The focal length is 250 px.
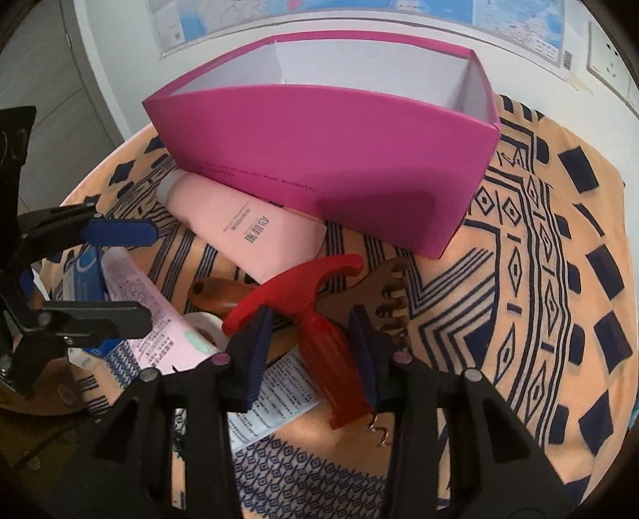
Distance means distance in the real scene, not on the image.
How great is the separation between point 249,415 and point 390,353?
0.076m

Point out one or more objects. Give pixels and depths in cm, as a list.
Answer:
- flat pink tube [167, 333]: 11.7 cm
- printed leaflet [271, 395]: 10.9 cm
- pink lotion bottle [248, 236]: 16.5 cm
- brown wooden massager [368, 295]: 13.5 cm
- red T-handled corkscrew [315, 315]: 11.7 cm
- empty magenta box [340, 159]: 12.7 cm

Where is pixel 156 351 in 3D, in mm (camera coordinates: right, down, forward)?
(-86, 56, 110)

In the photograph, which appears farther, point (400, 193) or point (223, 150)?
point (223, 150)

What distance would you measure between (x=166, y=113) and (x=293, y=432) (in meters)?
0.254

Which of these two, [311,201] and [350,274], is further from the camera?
[311,201]

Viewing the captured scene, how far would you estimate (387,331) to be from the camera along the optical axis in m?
0.131

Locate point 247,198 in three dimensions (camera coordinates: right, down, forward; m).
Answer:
(-0.047, -0.039, 0.178)

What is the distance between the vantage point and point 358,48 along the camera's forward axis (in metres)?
0.237

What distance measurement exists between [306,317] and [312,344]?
0.014m

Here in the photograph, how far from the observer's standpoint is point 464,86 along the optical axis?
0.205m

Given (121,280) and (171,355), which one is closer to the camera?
(171,355)

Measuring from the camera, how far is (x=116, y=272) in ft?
0.463

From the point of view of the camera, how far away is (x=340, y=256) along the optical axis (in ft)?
0.448

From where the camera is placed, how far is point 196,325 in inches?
5.41

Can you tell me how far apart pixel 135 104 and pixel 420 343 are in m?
1.286

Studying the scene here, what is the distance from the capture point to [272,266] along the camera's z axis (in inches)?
6.14

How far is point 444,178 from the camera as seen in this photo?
101 mm
